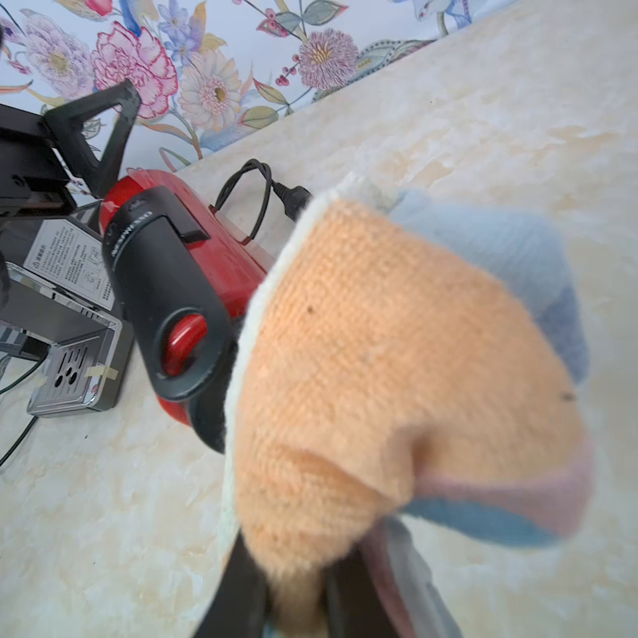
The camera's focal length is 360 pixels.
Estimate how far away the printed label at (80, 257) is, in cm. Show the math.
Real size ≈ 7.6 cm
Edge pixels: (65, 288), (92, 235)
Apparent size = √((92 - 65)² + (288 - 235)²) = 59 px
Distance from the camera = focal length · real size / apparent size = 360 · 7.6 / 59 = 46.4 cm
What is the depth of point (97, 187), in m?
0.261
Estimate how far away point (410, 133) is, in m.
0.410
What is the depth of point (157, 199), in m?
0.215
